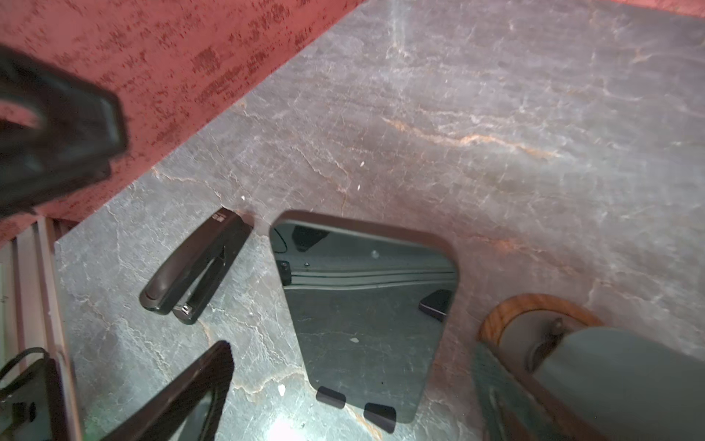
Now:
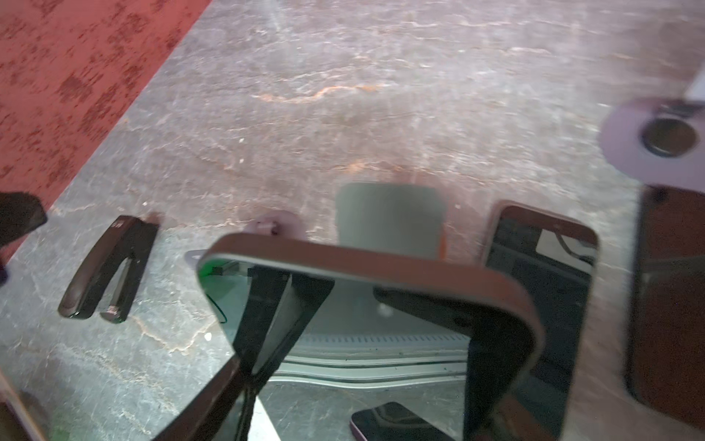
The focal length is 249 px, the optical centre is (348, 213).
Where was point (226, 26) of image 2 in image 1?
[364, 37]
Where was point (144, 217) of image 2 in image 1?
[240, 213]
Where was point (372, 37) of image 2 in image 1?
[543, 92]
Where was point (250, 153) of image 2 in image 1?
[370, 182]
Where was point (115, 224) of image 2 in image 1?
[216, 216]
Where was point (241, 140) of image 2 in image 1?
[362, 164]
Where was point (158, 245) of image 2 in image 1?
[247, 250]
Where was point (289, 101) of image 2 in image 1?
[427, 137]
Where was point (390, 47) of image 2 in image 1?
[568, 111]
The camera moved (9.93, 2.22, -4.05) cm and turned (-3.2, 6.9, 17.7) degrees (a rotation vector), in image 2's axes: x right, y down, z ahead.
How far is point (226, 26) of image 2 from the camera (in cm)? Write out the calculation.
Match in image 1: (364, 37)
Lens distortion: small, but non-square pixels can throw off triangulation
Depth by eye ≈ 40.6 cm
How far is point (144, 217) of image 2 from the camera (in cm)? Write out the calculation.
Match in image 1: (240, 213)
Lens distortion: small
With the camera's turn undone = (240, 213) rotated by (3.2, -6.9, -17.7) degrees = (206, 238)
Shift in x = 206 - 144 = 62 px
Pixels from centre = 206 - 348 = -142 px
Depth = (focal length * move right - pixels from centre * move ahead) / shift = (249 * 9.93 - (-142) * (-4.05)) / 62 = (2472.57 - 575.1) / 62 = 1897.47 / 62 = 30.6 cm
